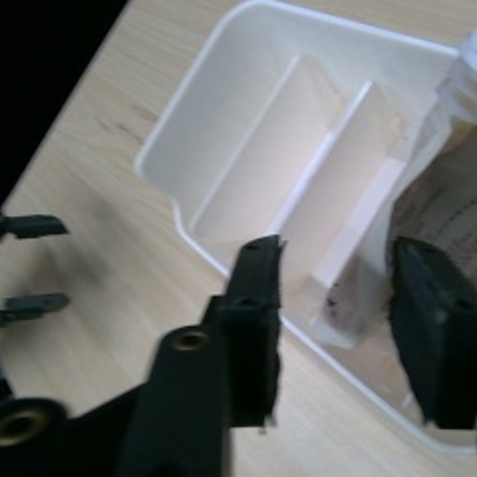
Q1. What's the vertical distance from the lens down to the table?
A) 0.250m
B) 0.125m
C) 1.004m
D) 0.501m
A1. A

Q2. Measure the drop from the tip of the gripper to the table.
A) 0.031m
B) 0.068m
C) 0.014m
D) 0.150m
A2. D

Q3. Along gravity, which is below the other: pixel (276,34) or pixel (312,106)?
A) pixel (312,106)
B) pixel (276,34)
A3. A

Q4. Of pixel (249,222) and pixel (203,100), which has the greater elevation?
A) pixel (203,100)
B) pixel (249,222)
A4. A

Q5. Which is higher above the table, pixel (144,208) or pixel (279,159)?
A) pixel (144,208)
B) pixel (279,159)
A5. B

